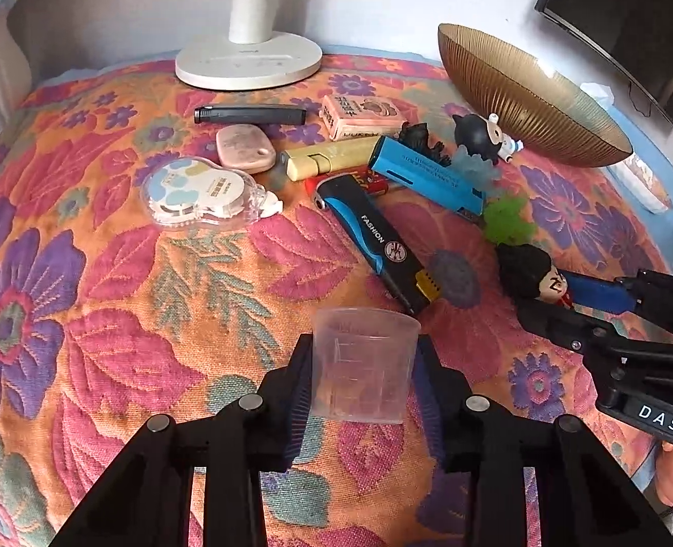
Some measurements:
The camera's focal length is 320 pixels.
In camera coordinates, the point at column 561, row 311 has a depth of 12 cm.
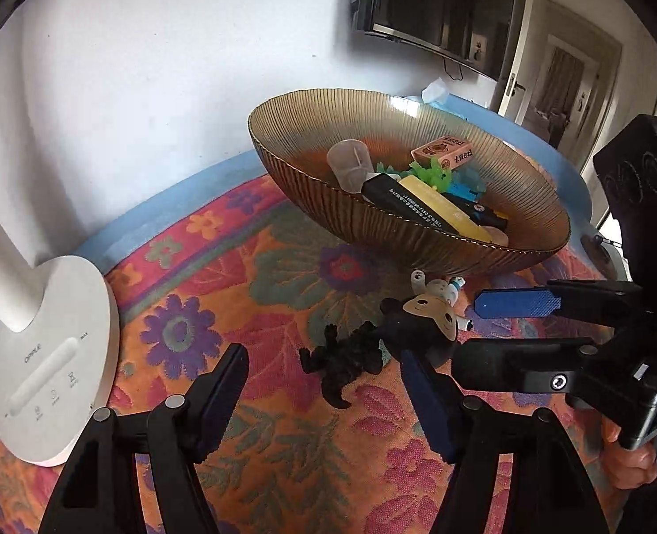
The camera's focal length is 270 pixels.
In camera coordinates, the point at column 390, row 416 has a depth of 12 cm.
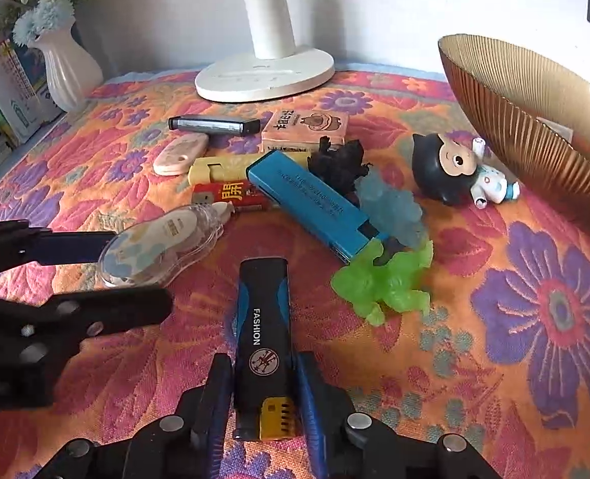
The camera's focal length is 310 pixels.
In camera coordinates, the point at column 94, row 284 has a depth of 16 cm.
